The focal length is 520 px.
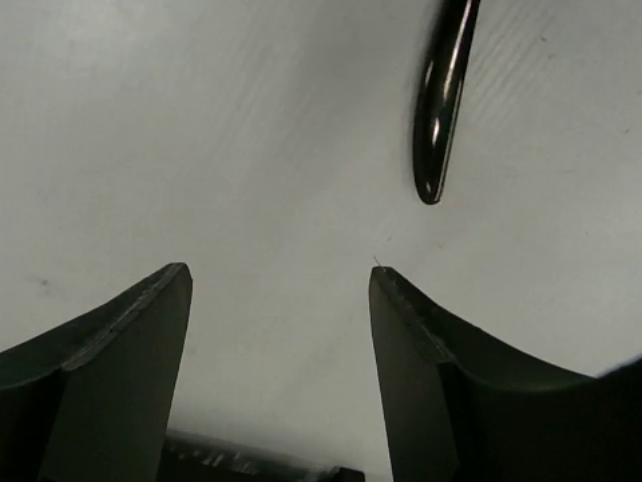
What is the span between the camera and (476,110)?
0.709 ft

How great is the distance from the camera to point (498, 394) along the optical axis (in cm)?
5.7

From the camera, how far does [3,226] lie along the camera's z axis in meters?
0.245

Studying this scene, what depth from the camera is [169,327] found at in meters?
0.128

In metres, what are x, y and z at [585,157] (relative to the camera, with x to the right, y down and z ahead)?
(0.116, -0.037, 0.233)

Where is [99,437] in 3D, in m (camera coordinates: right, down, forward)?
(-0.036, 0.032, 0.085)

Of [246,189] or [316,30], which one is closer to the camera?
[316,30]

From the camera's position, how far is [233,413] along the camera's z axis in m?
0.350

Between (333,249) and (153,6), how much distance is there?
13.6 centimetres

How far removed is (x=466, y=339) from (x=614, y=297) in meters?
0.239

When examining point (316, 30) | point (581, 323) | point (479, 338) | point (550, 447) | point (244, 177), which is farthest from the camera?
point (581, 323)

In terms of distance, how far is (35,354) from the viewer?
83mm

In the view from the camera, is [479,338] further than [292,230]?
No

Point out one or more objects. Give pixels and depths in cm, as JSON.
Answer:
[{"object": "black knife", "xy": [448, 75], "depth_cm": 19.9}]

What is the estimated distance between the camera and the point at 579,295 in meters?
0.288

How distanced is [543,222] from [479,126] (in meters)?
0.066

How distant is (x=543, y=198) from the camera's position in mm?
246
